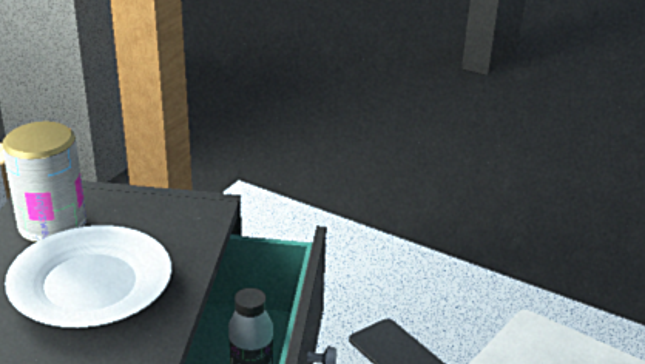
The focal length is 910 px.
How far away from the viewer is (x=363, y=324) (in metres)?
1.280

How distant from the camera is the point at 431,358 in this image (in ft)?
3.985

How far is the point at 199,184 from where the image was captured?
2853mm

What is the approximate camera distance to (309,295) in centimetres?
89.5

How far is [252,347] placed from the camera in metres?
0.894

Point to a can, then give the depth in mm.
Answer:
[45,179], 883 mm

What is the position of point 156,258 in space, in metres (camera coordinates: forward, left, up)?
(0.890, 0.165, -0.076)

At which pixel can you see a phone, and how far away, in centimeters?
(406, 361), 120.7 centimeters

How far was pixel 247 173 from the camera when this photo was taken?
2.916 m

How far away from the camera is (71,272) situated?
88.0 centimetres

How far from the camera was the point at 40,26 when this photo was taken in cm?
261.1
